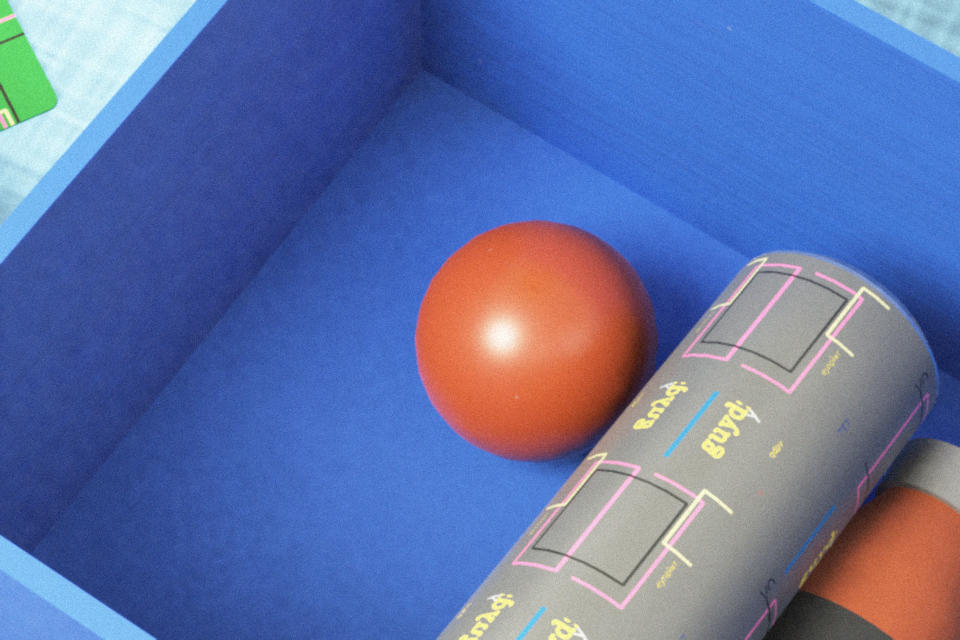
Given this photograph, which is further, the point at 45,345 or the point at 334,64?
the point at 334,64

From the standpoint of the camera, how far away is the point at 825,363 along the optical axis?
545 mm

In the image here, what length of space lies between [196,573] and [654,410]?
0.127 metres

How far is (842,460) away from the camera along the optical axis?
0.542 metres

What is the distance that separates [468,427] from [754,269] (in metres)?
0.075

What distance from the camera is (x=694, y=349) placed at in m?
0.554

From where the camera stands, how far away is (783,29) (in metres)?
0.551

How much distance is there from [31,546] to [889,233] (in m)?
0.214

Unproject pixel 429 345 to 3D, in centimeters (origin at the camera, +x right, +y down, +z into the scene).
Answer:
(-1.2, 0.6, 58.6)

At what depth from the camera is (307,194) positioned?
0.640m

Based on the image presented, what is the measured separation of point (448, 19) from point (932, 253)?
13.6 cm

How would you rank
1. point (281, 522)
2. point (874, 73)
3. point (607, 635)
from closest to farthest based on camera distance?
1. point (607, 635)
2. point (874, 73)
3. point (281, 522)

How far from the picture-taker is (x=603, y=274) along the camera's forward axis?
581 millimetres

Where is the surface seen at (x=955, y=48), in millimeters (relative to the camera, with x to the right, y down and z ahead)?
(125, -71, 673)

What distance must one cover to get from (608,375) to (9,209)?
0.560 ft

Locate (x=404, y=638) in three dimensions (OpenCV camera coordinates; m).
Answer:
(-0.018, 0.074, 0.596)

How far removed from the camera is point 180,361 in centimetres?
62.4

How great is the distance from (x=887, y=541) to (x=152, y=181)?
179mm

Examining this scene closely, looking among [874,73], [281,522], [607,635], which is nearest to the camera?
[607,635]

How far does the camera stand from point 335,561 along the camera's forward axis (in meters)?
0.605

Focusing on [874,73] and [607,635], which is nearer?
[607,635]

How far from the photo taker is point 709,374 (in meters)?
0.543

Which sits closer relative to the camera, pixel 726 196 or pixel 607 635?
pixel 607 635
